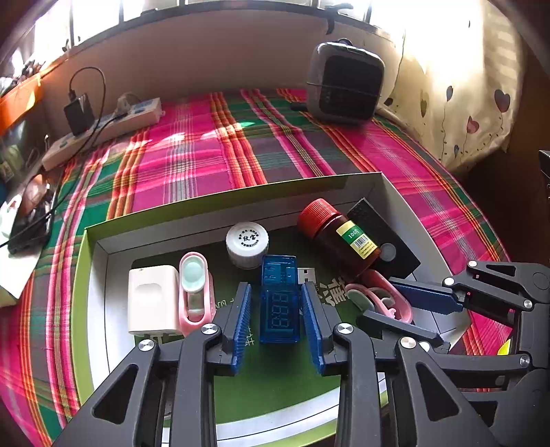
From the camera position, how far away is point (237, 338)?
75mm

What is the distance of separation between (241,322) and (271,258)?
0.049 meters

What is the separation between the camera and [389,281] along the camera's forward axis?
0.406ft

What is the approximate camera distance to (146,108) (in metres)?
0.252

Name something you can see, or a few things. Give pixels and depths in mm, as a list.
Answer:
- white cap [246,243]: 129 mm
- white charger [153,303]: 100 mm
- blue USB meter [278,303]: 114 mm
- plaid cloth [206,155]: 214 mm
- pink holder [196,292]: 106 mm

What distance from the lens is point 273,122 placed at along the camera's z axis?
0.899 ft

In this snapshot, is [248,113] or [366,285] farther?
[248,113]

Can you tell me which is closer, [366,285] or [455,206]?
[366,285]

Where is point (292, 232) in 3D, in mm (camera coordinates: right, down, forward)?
(13, -1, 160)

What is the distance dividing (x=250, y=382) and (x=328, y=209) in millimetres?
118

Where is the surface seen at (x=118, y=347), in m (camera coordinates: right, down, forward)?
(-0.101, 0.074, 0.095)

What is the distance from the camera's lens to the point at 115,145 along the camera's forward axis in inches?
8.95

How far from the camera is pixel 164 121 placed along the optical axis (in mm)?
269

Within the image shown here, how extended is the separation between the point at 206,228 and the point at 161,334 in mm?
78

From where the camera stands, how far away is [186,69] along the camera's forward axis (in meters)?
0.313

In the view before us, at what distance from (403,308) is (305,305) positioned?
0.233ft

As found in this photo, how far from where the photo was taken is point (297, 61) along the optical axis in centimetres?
35.4

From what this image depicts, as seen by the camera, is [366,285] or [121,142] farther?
[121,142]
